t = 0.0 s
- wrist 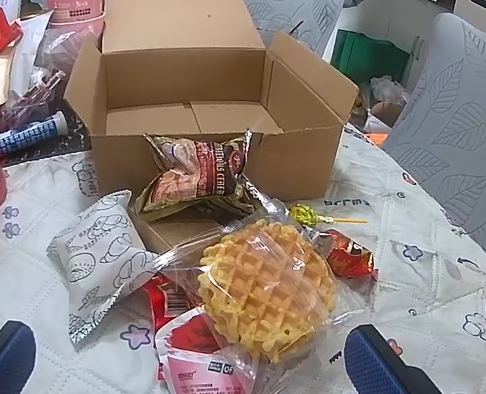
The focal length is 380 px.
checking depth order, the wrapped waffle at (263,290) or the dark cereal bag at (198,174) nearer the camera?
wrapped waffle

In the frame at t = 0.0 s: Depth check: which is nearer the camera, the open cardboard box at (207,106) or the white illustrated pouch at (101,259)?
white illustrated pouch

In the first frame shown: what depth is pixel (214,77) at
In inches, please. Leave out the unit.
20.7

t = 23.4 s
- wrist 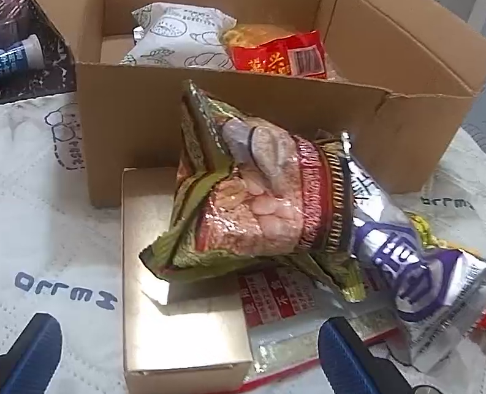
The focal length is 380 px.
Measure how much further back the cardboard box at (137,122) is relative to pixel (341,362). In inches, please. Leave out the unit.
2.4

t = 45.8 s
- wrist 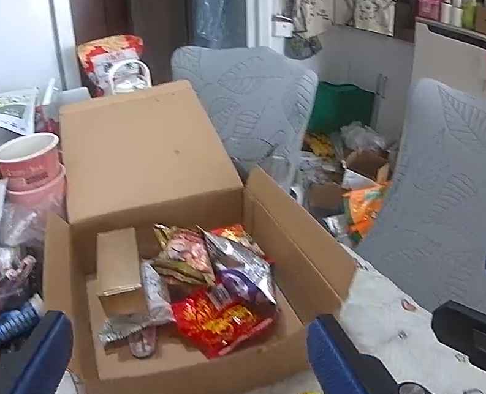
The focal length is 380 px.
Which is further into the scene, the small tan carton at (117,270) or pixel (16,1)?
pixel (16,1)

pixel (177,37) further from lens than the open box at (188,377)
yes

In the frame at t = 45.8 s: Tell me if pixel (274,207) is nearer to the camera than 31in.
yes

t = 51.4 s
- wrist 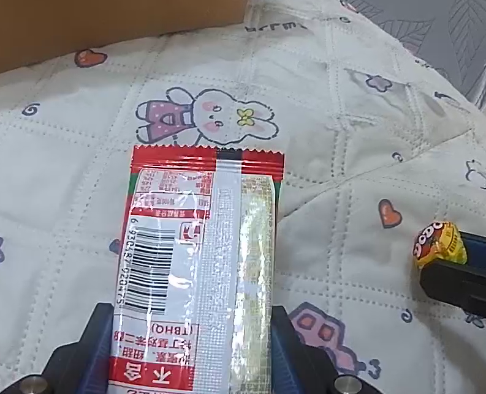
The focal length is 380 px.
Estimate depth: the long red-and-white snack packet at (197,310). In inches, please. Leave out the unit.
4.3

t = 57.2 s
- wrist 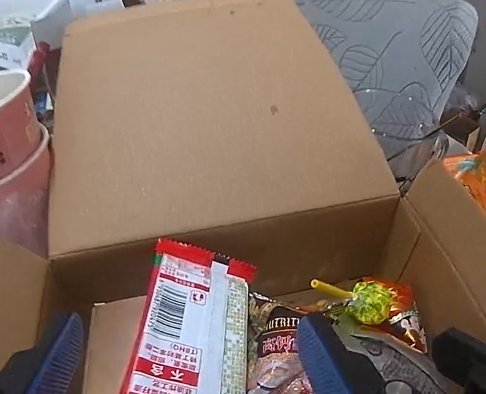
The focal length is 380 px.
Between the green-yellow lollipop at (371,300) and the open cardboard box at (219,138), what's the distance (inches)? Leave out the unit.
5.5

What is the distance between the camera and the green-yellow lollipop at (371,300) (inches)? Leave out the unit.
7.6

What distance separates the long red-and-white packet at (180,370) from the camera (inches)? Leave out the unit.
5.8

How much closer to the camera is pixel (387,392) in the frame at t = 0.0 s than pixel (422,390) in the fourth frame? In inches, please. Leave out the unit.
2.3

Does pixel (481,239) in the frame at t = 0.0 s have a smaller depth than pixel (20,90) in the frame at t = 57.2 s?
no

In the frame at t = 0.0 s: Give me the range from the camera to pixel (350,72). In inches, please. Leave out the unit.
88.1

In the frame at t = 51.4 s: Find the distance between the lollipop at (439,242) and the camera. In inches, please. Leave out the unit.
6.0

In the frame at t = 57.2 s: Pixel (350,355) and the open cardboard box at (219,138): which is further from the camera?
open cardboard box at (219,138)

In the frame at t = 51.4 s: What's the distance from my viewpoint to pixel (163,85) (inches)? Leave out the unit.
8.4

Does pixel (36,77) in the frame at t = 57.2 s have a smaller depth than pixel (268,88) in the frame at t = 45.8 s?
yes

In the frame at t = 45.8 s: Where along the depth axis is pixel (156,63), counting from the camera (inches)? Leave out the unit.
134.4

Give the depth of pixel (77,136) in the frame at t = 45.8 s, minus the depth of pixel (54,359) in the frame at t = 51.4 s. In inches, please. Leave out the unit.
17.3

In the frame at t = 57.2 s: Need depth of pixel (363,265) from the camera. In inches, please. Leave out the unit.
11.1

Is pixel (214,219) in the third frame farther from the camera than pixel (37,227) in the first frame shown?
yes

